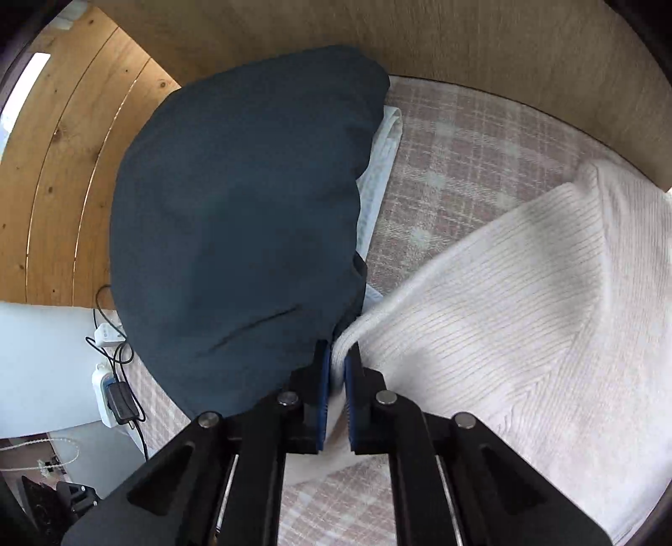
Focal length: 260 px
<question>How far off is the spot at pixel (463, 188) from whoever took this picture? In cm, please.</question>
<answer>13.4 centimeters</answer>
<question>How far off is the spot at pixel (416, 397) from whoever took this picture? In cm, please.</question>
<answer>12.6 centimeters</answer>
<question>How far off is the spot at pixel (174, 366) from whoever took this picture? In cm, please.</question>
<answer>12.6 centimeters</answer>
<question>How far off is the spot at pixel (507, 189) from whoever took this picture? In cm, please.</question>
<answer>12.3 centimeters</answer>
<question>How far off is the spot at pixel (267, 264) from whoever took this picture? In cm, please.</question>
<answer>11.5 centimeters</answer>
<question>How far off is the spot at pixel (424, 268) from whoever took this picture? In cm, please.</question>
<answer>13.0 centimeters</answer>
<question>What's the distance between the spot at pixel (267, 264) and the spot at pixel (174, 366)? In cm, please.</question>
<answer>8.7 centimeters</answer>
